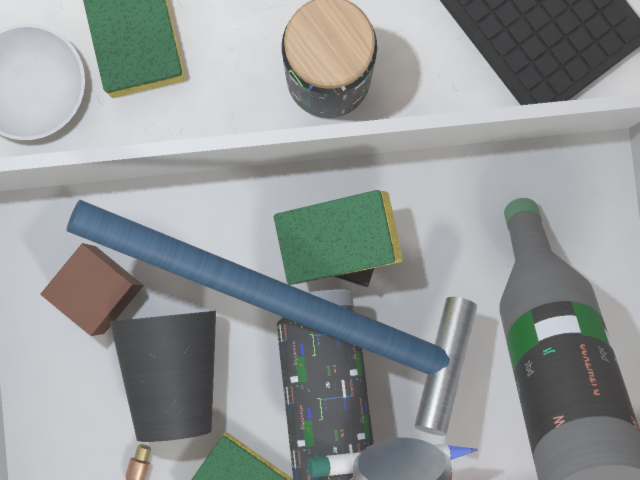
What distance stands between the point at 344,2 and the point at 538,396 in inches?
13.04

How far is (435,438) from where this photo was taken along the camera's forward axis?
0.93 meters

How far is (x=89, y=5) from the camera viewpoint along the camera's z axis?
0.93 metres

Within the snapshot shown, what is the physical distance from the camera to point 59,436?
3.063 ft

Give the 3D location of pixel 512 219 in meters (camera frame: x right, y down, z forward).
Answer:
(0.166, -0.018, 0.913)

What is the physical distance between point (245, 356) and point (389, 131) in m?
0.25

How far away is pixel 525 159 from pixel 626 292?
0.485 feet

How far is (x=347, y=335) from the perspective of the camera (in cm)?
82.1

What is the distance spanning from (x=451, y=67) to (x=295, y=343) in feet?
0.98

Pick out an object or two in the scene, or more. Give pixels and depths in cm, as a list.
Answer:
- cube (91, 289): 88.5 cm
- bottle (564, 363): 75.1 cm

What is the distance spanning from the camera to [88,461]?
0.93m

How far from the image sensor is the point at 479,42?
3.089ft

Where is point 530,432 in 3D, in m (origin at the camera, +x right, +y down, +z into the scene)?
(0.148, 0.135, 0.746)

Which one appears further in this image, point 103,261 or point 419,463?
point 103,261

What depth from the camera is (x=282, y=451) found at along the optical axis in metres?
0.93

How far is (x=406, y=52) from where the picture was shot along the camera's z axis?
0.95 m

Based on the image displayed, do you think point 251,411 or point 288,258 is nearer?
point 288,258

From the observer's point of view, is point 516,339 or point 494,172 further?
point 494,172
